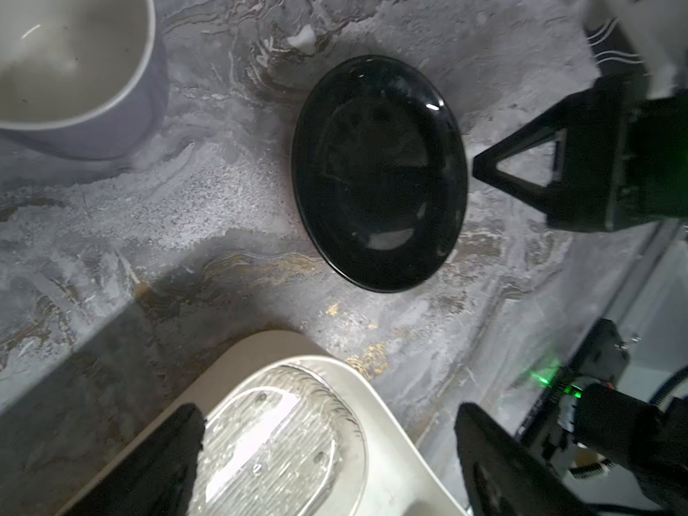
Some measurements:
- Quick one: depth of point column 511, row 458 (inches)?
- Its depth is about 2.7 inches.
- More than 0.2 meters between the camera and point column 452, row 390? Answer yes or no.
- yes
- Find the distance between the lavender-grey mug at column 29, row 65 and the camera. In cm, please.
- Somewhere near 15.7 centimeters.
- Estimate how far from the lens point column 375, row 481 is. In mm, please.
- It's roughly 269 millimeters from the lens.
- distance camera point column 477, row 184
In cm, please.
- The depth is 29.6 centimeters.
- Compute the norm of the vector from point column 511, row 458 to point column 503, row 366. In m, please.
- ~0.292 meters
